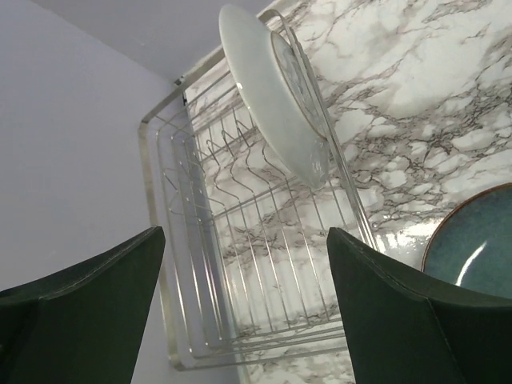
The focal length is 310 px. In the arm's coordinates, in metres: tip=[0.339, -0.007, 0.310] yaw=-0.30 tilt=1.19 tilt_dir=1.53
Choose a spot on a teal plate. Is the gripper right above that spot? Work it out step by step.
Teal plate: at (468, 255)
Spot straight below the gripper: (379, 257)
Error right in the picture ≈ 0.094 m
Error up in the picture ≈ -0.001 m
Picture right, in the arm's axes = (cos(yaw), sin(yaw)) = (cos(-0.30), sin(-0.30)) = (0.955, -0.296)
Picture up, in the arm's axes = (-sin(yaw), cos(yaw)) = (0.296, 0.955)
Move = error right * picture right + error up * picture up = 0.094 * (0.955, -0.296) + (-0.001) * (0.296, 0.955) = (0.089, -0.029) m
New position = tip + move = (0.339, -0.007) + (0.089, -0.029) = (0.428, -0.036) m
Length of the move = sqrt(0.089^2 + (-0.029)^2) = 0.094 m
Lined up (within 0.02 m)? 0.094 >= 0.02, so no
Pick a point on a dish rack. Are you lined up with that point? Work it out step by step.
Dish rack: at (248, 288)
Spot straight below the gripper: (379, 257)
Error right in the picture ≈ -0.197 m
Error up in the picture ≈ -0.041 m
Picture right, in the arm's axes = (cos(yaw), sin(yaw)) = (cos(-0.30), sin(-0.30)) = (0.955, -0.296)
Picture up, in the arm's axes = (-sin(yaw), cos(yaw)) = (0.296, 0.955)
Move = error right * picture right + error up * picture up = -0.197 * (0.955, -0.296) + (-0.041) * (0.296, 0.955) = (-0.200, 0.019) m
New position = tip + move = (0.339, -0.007) + (-0.200, 0.019) = (0.139, 0.012) m
Length of the move = sqrt((-0.200)^2 + 0.019^2) = 0.201 m
Lined up (within 0.02 m)? 0.201 >= 0.02, so no
